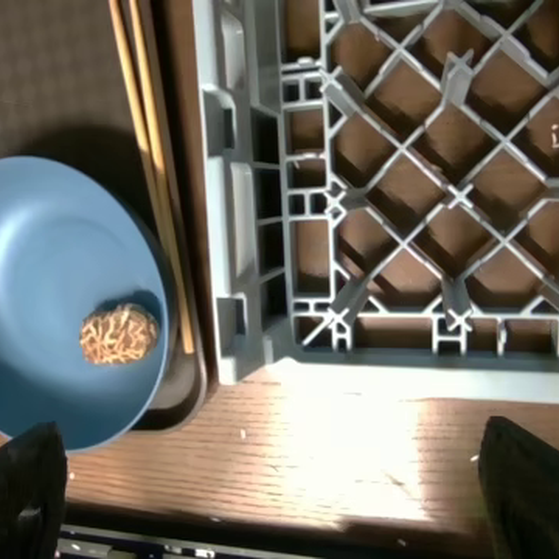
- If we only count the gripper's forward direction, how far is the small brown wrinkled food chunk at [120, 333] from the fingertips? Round it.
- about 0.23 m
- Which direction and how far sideways to align the fingertips with the small brown wrinkled food chunk at [120, 333]? Round it.
- left: 0.11 m
